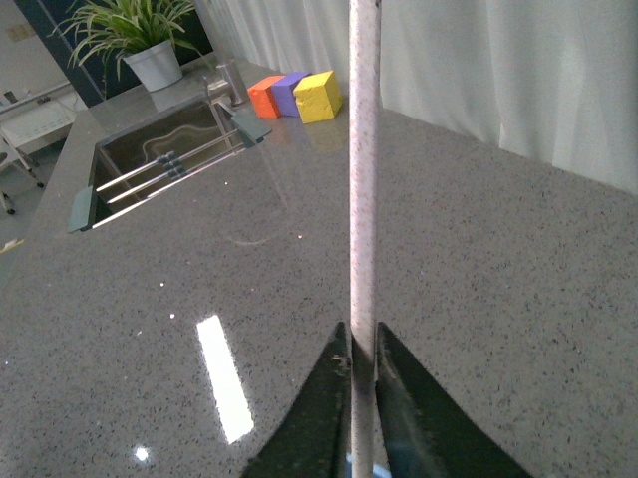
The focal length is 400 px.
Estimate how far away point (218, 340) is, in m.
0.348
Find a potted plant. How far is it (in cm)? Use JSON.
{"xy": [134, 30], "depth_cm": 117.3}
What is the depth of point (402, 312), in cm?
31.1
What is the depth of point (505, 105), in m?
0.411
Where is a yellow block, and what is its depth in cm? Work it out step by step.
Pixel: (317, 95)
Endpoints: (312, 76), (324, 120)
Size in pixels = √((324 - 312)² + (120 - 76)²) = 46 px
Actual size ≈ 7.7 cm
Distance = focal length · actual size / size in pixels = 400 · 7.7 / 46 = 67.0 cm
